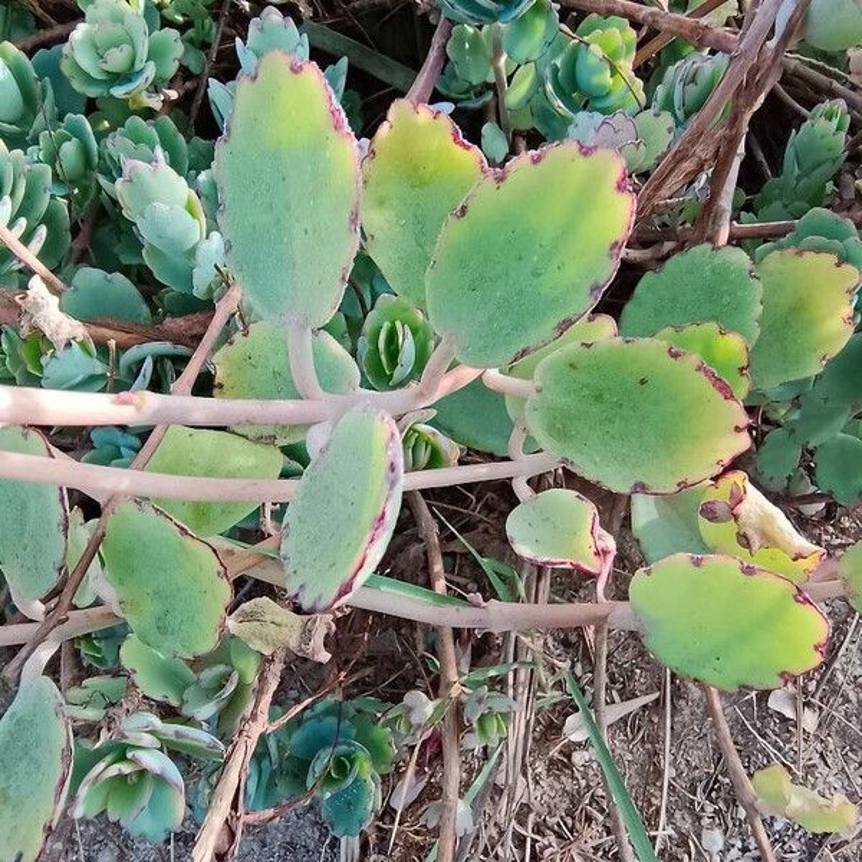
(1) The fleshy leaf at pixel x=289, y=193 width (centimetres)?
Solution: 3.1 cm
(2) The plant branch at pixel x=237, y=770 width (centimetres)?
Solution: 0.6 cm
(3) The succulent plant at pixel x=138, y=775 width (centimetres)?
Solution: 4.4 cm
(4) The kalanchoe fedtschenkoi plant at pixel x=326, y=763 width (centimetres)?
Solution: 4.2 cm
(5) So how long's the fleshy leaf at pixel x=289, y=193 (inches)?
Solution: 2.4 in
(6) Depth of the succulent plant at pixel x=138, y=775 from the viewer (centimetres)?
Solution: 40.9 cm
